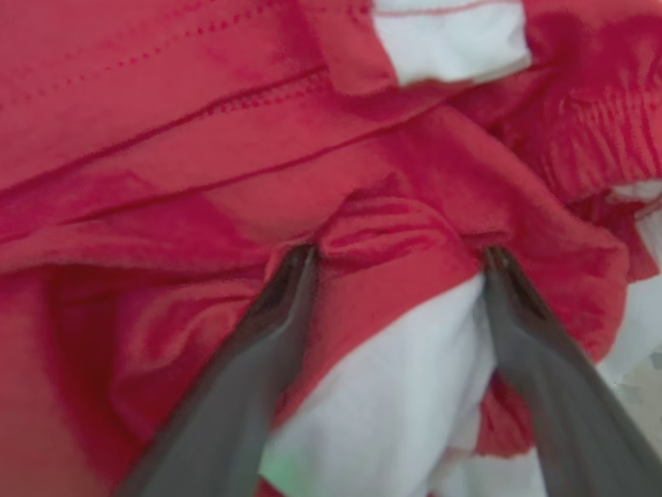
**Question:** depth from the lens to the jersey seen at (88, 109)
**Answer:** around 92 mm

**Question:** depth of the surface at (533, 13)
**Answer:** around 81 mm

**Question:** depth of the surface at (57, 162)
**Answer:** around 95 mm

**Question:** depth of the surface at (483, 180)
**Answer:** around 94 mm

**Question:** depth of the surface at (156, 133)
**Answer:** around 96 mm

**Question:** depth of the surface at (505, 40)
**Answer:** around 82 mm

